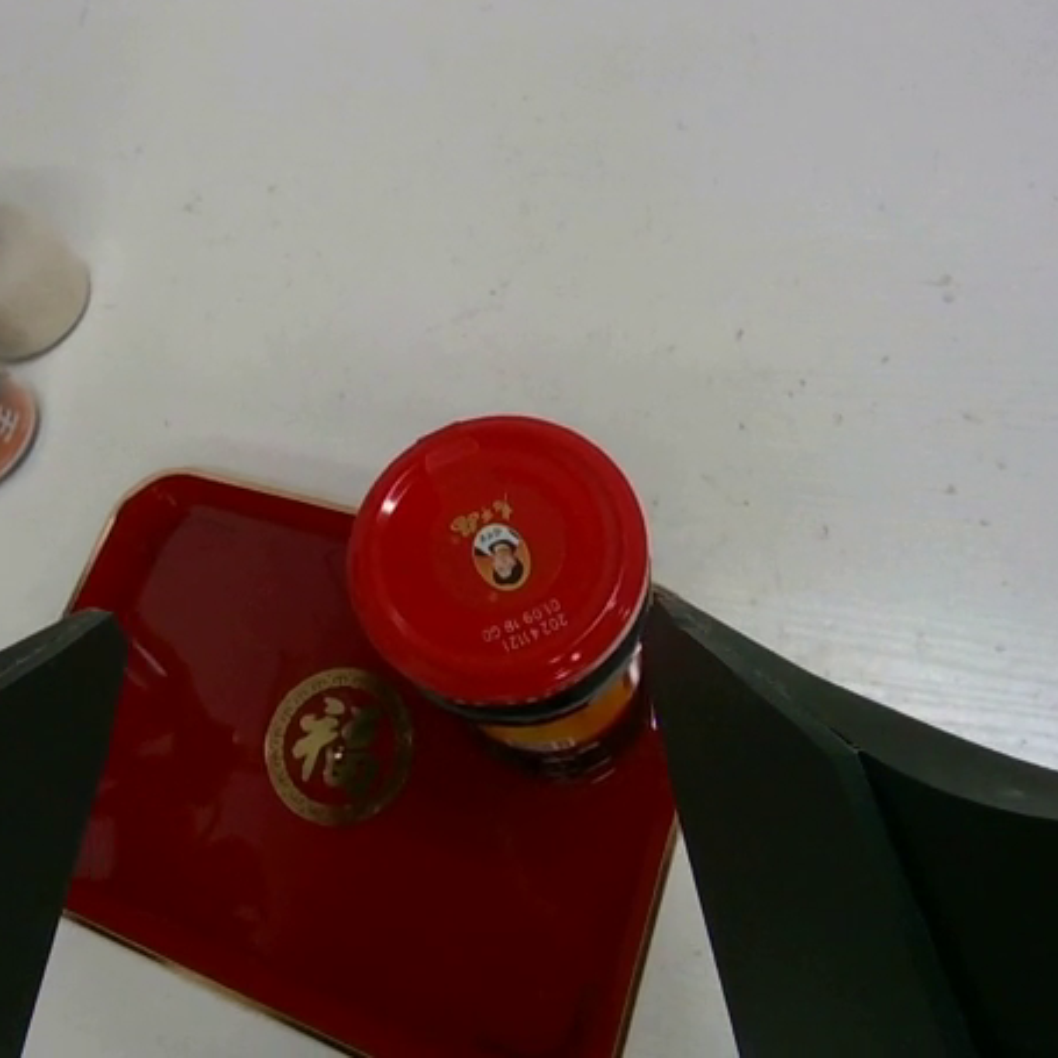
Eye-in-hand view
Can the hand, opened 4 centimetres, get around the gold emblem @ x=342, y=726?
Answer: No
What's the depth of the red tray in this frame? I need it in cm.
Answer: 30 centimetres
